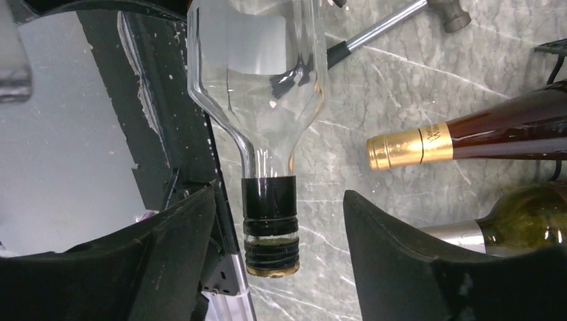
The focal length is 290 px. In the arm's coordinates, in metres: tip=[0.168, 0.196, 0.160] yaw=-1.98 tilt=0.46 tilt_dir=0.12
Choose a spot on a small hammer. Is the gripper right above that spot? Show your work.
Small hammer: pixel (455, 17)
Going straight down, the gripper lands at: (277, 195)
Gap right in the image ≈ 0.097 m
Gap up in the image ≈ 0.080 m
Image right, in the arm's axes = (cos(yaw), sin(yaw)) = (cos(-1.98), sin(-1.98)) = (-0.398, -0.917)
Image up, in the arm's axes = (-sin(yaw), cos(yaw)) = (0.917, -0.398)
Move = gap right * image right + gap up * image up = 0.097 * (-0.398, -0.917) + 0.080 * (0.917, -0.398) = (0.035, -0.121) m
New position = tip + move = (0.168, 0.196) + (0.035, -0.121) = (0.203, 0.075) m
Distance to move = sqrt(0.035^2 + (-0.121)^2) = 0.126 m
Lined up (within 0.02 m)? 0.126 >= 0.02, so no
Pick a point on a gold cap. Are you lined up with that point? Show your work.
Gold cap: pixel (422, 145)
Going straight down, the gripper lands at: (277, 195)
Gap right in the image ≈ 0.086 m
Gap up in the image ≈ -0.009 m, after correcting for the viewing angle (in raw pixels, the point is above the landing spot)
Image right, in the arm's axes = (cos(yaw), sin(yaw)) = (cos(-1.98), sin(-1.98)) = (-0.398, -0.917)
Image up, in the arm's axes = (-sin(yaw), cos(yaw)) = (0.917, -0.398)
Move = gap right * image right + gap up * image up = 0.086 * (-0.398, -0.917) + (-0.009) * (0.917, -0.398) = (-0.042, -0.075) m
New position = tip + move = (0.168, 0.196) + (-0.042, -0.075) = (0.126, 0.121) m
Distance to move = sqrt((-0.042)^2 + (-0.075)^2) = 0.086 m
Lined up (within 0.02 m)? 0.086 >= 0.02, so no
